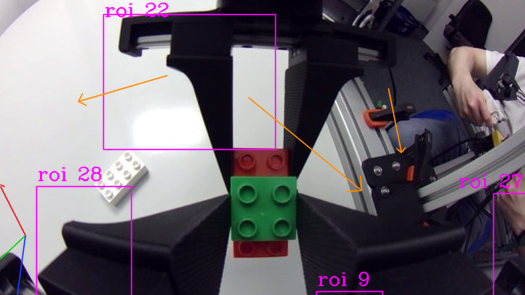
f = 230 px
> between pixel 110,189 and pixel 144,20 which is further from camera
Pixel 110,189.
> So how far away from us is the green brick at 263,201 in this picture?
11.0 cm.
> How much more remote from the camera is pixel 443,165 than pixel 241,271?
9.8 cm.
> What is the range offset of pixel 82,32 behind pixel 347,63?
22.3 cm.
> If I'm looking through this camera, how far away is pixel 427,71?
193.9 cm.
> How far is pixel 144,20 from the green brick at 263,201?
11.1 cm.
